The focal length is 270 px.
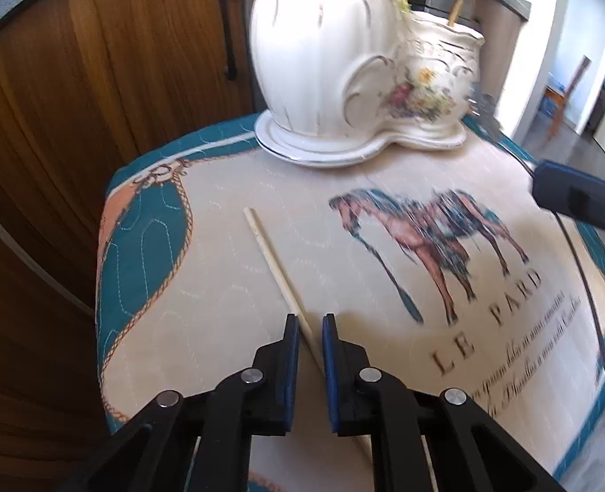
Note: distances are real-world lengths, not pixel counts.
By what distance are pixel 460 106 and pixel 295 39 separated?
129 millimetres

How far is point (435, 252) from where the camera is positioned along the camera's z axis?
0.15 metres

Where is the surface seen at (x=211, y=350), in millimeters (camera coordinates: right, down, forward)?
(-45, 50, 120)

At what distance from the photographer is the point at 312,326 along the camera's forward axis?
12.8 cm

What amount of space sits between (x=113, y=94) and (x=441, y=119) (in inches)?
14.52

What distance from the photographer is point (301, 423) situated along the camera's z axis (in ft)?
0.33

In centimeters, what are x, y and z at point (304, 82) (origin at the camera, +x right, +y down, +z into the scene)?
(0.1, -8.8, 12.7)

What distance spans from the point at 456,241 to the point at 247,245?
5.19 inches

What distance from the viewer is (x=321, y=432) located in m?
0.10

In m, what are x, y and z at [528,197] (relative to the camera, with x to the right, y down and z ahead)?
(0.205, -0.047, 0.182)

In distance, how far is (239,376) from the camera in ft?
0.24

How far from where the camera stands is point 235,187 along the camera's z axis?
18.2 centimetres

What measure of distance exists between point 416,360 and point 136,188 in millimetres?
224

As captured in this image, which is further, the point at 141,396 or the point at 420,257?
the point at 420,257

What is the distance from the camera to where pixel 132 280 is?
13.9 centimetres

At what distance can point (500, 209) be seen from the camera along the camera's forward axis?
6.79 inches

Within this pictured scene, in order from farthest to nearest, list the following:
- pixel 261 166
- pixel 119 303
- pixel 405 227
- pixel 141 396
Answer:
pixel 261 166
pixel 405 227
pixel 119 303
pixel 141 396

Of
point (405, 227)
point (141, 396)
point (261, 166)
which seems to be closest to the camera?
point (141, 396)

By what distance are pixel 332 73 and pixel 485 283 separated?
0.485ft

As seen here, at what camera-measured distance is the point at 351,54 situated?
11.1cm

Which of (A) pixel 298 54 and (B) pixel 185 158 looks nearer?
(A) pixel 298 54

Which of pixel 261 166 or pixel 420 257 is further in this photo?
pixel 261 166

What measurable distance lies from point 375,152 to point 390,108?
34mm
